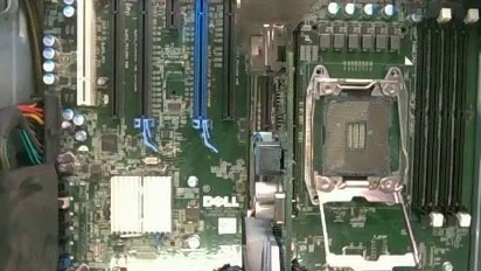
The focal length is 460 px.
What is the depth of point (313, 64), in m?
0.339
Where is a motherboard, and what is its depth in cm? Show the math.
Pixel: (175, 127)
Opposite edges: (62, 117), (473, 125)
Size in the image = sqrt((473 - 62)^2 + (125 - 117)^2) = 411 px
Actual size: about 30.3 cm
Depth = focal length * actual size / size in the image = 460 * 30.3 / 411 = 33.9 cm
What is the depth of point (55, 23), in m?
0.332
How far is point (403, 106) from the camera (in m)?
0.342
